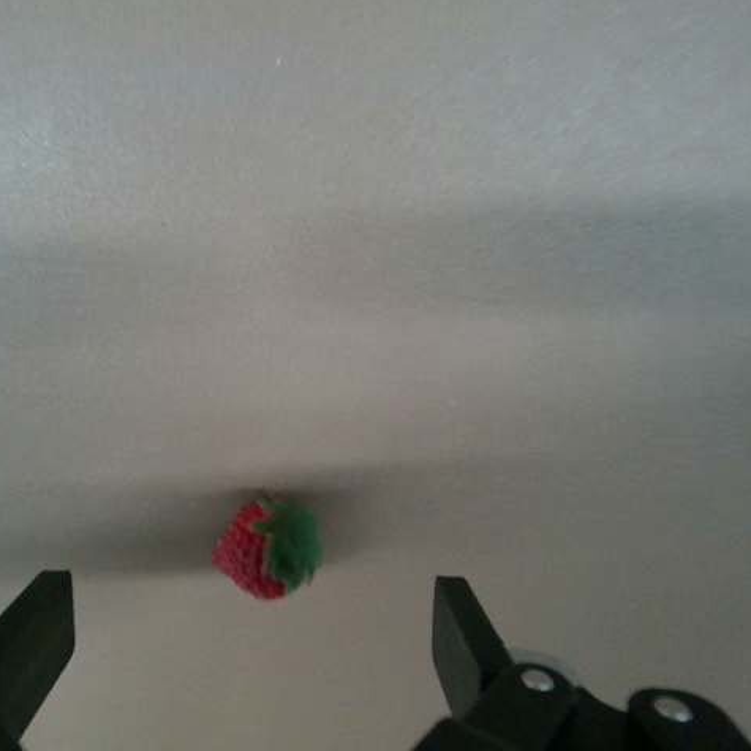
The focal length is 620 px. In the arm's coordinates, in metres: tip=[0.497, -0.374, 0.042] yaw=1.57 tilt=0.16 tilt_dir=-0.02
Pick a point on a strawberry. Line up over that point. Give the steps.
Strawberry: at (267, 549)
Where the gripper would land: (259, 563)
Gap right in the picture ≈ 0.003 m
Gap up in the picture ≈ 0.003 m
Picture right, in the arm's axes = (cos(yaw), sin(yaw)) = (cos(1.57), sin(1.57)) = (0.001, 1.000)
Picture up, in the arm's axes = (-sin(yaw), cos(yaw)) = (-1.000, 0.001)
Move = gap right * picture right + gap up * picture up = 0.003 * (0.001, 1.000) + 0.003 * (-1.000, 0.001) = (-0.003, 0.003) m
Goal = tip + move = (0.497, -0.374) + (-0.003, 0.003) = (0.494, -0.371) m
Distance to move = sqrt((-0.003)^2 + 0.003^2) = 0.004 m
Lined up before the move (within 0.02 m)? 0.004 < 0.02, so yes
